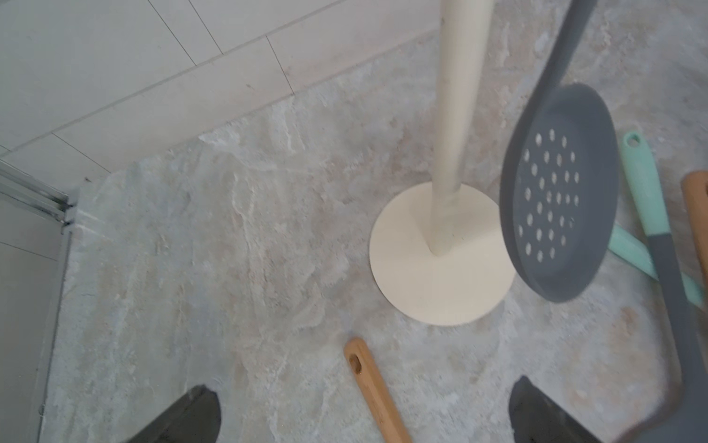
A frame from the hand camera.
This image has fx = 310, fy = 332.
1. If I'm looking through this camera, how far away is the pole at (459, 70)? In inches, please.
5.1
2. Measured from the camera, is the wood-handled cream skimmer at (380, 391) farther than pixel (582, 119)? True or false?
true
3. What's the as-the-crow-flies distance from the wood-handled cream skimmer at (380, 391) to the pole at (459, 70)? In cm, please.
22.3
